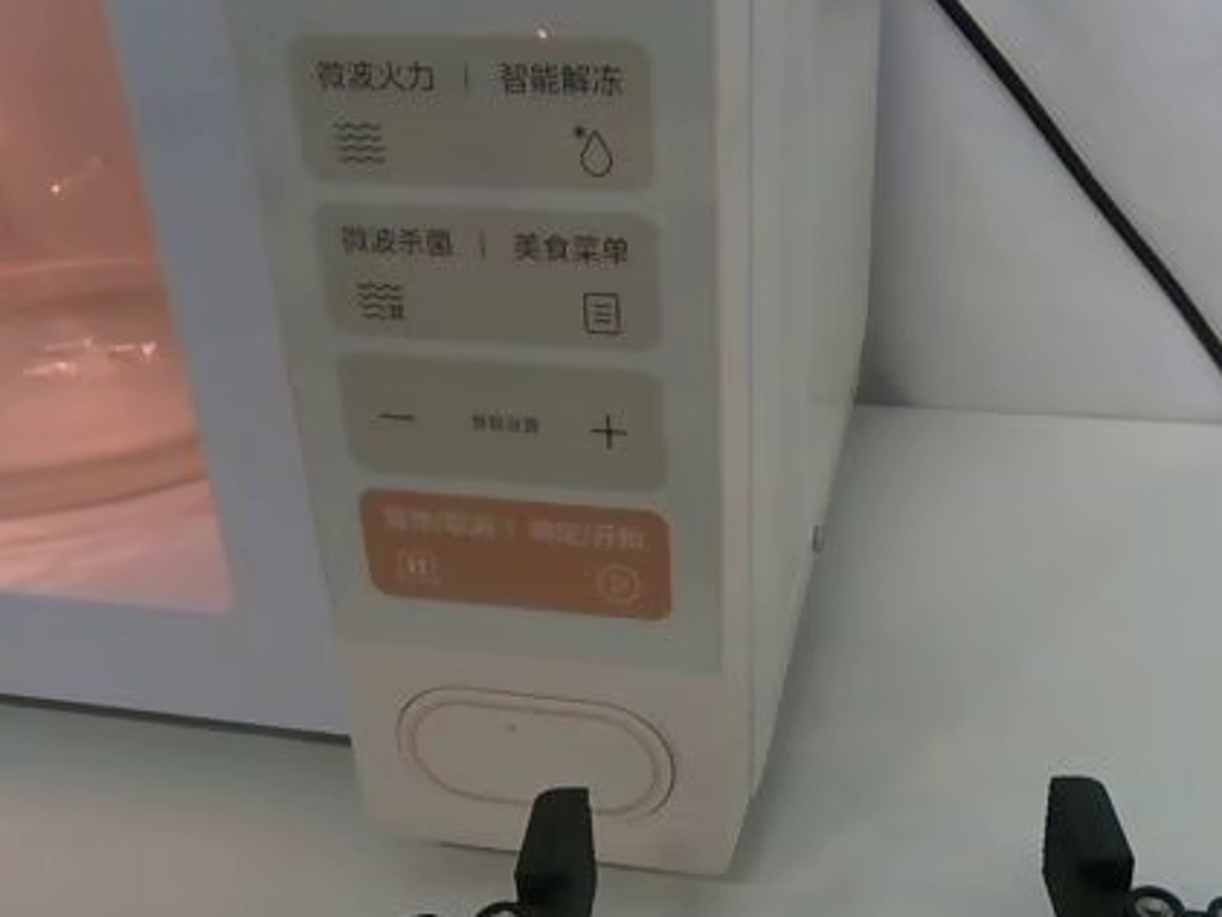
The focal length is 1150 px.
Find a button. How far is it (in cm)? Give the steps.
Location: (497, 750)
Endpoints: (397, 737), (671, 768)
Apparent span = √((671 - 397)² + (768 - 737)²) = 276 px
Actual span ≈ 5.7 cm
Depth = focal length × actual span / apparent span = 1150 × 5.7 / 276 = 23.8 cm
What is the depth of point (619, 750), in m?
0.23
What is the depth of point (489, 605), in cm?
21.5
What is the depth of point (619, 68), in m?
0.17
